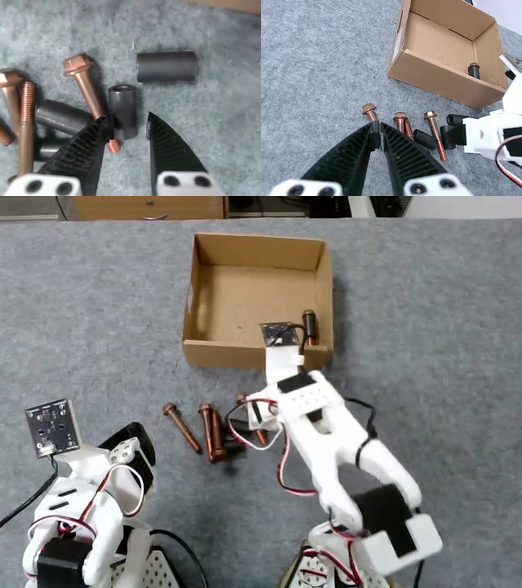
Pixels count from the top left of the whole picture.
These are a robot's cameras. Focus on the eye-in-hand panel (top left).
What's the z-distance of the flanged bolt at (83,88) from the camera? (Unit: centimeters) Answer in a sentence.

The camera is separated from the flanged bolt at (83,88) by 11.7 centimetres.

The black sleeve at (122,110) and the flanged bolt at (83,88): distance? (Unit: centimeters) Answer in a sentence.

The segment joining the black sleeve at (122,110) and the flanged bolt at (83,88) has a length of 2.8 centimetres.

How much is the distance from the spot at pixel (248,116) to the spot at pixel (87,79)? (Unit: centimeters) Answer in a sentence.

A string stretched from the spot at pixel (248,116) to the spot at pixel (87,79) would measure 10.9 centimetres.

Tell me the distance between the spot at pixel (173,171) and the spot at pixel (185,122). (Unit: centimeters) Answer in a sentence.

The straight-line distance between the spot at pixel (173,171) and the spot at pixel (185,122) is 5.5 centimetres.

